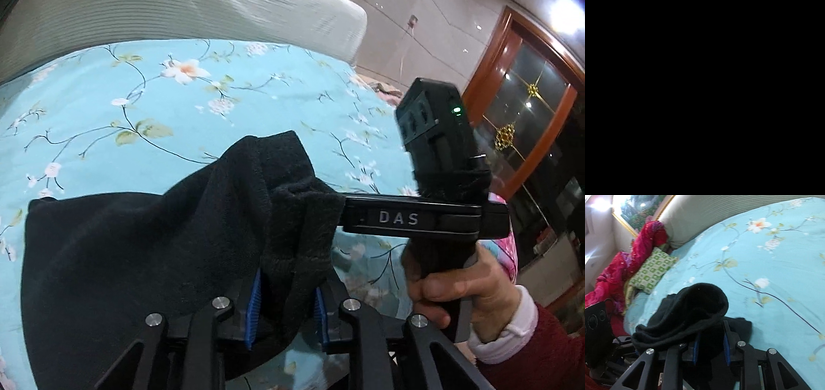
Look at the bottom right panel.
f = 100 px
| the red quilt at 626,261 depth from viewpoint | 24.1 inches |
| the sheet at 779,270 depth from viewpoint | 6.2 inches |
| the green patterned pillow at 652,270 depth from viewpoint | 25.7 inches |
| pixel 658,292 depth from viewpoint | 21.6 inches |
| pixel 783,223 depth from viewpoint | 8.2 inches |
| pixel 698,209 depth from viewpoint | 18.8 inches |
